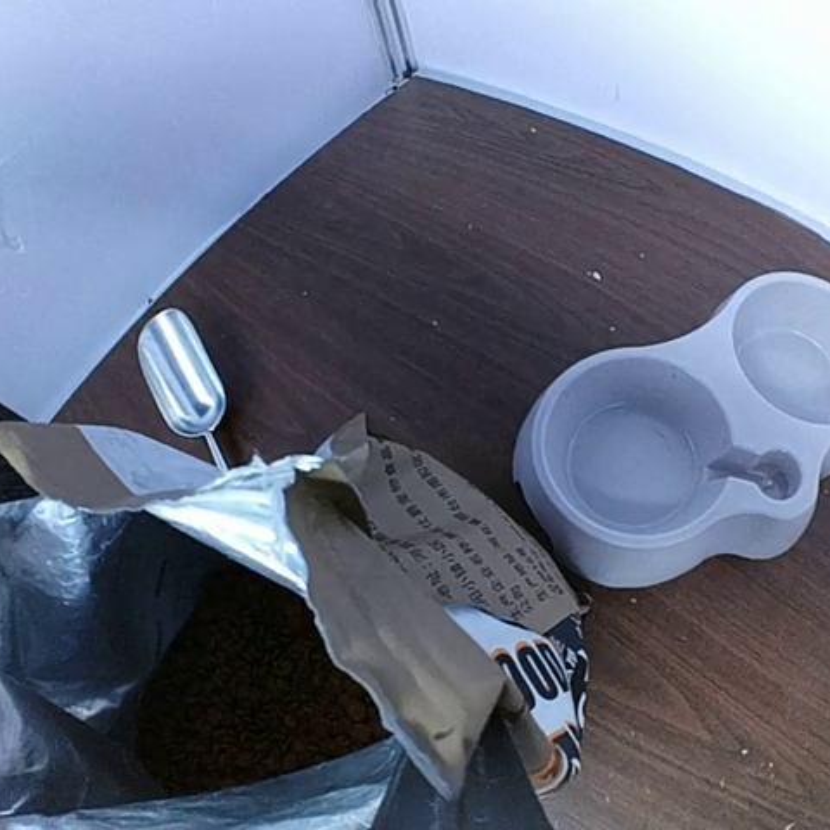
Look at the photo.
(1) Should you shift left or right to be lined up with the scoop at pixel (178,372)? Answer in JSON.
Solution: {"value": "left"}
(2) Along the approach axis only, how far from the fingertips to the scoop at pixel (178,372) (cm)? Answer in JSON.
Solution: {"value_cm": 34.9}
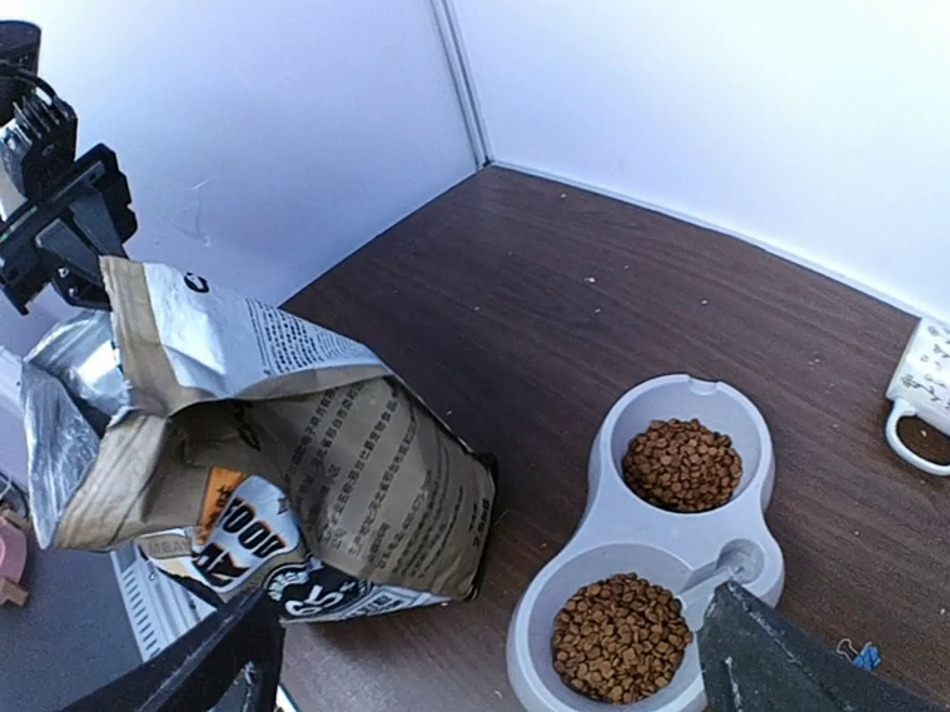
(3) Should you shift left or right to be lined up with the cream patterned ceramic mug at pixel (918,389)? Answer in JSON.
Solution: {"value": "right"}
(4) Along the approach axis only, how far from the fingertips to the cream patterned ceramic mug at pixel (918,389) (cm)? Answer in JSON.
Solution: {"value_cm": 22.1}
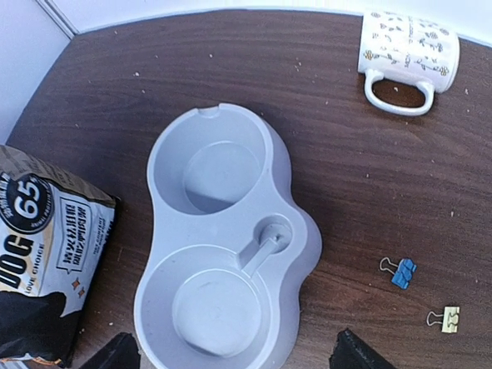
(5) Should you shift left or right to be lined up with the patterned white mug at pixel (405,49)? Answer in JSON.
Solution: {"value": "right"}
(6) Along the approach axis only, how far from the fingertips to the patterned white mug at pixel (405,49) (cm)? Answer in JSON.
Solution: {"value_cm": 22.2}
